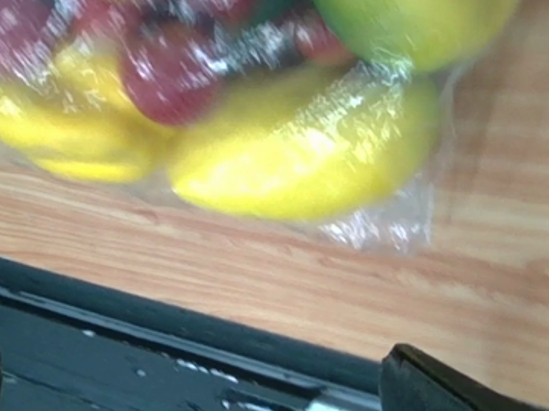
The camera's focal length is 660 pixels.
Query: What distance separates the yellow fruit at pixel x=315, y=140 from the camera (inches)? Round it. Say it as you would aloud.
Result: ten inches
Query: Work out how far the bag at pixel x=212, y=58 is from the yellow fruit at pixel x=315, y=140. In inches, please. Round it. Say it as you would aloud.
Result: two inches
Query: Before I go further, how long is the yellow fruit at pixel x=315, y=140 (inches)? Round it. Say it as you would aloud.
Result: four inches
